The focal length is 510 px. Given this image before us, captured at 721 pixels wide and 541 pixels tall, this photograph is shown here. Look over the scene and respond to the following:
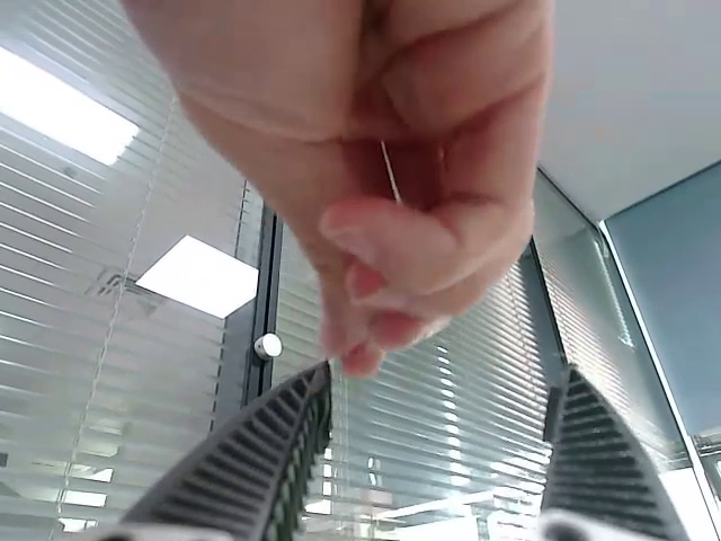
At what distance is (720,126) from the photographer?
1473 millimetres

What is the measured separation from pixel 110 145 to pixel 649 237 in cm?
172.9

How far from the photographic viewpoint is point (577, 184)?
172.3 centimetres

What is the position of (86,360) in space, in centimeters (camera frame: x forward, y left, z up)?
(49.3, 26.5, -8.5)

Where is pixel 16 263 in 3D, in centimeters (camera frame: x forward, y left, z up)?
(47.8, 32.3, 0.8)

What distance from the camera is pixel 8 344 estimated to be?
451 millimetres

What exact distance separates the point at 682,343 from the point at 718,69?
2.713 ft

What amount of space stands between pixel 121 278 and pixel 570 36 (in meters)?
1.205

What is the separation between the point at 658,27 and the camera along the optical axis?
123.1cm

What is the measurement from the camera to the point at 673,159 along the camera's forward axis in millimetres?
1601

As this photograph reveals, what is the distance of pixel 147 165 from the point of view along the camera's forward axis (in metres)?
0.625

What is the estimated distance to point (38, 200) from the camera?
1.682ft

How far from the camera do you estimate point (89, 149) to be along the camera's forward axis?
578 millimetres

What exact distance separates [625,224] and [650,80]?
607 millimetres

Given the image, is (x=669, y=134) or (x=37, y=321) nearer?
(x=37, y=321)

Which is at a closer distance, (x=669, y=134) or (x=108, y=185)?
(x=108, y=185)

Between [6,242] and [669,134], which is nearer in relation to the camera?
[6,242]

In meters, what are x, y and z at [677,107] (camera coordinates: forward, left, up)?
(1.429, -0.886, 0.460)

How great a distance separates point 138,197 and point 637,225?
1.719 metres

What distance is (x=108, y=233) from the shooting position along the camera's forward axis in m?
0.555

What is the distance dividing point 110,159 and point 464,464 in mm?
694
